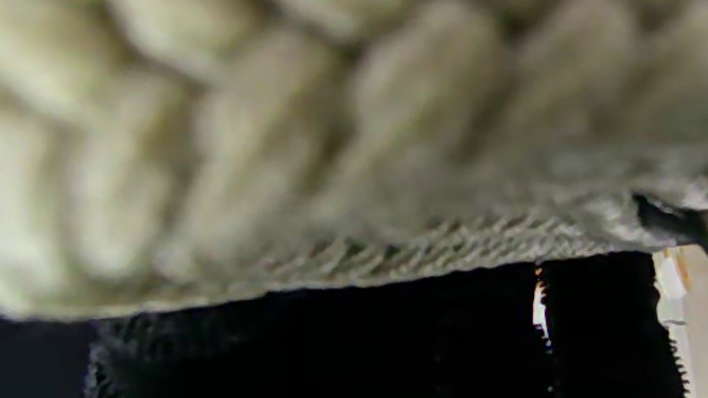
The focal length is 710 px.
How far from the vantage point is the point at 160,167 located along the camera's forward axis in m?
0.06

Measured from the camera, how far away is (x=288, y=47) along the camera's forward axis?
0.06m

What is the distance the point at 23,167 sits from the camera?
0.199ft

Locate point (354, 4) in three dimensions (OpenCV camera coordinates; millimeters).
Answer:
(0, -15, 54)

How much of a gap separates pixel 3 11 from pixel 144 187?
0.056 feet

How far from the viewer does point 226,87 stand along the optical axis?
57 mm

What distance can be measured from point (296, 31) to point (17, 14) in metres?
0.02

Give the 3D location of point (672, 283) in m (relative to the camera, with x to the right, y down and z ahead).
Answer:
(0.382, 0.104, 0.807)

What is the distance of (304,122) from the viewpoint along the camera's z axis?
56mm

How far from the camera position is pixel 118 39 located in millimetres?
58

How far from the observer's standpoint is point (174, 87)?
0.190 feet

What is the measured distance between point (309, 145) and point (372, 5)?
0.039 ft

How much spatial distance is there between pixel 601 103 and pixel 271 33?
0.03m

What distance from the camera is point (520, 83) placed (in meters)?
0.05

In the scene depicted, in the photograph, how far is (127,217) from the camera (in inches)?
2.33

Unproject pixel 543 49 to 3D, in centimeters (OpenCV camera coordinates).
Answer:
(1.5, -1.2, 5.3)
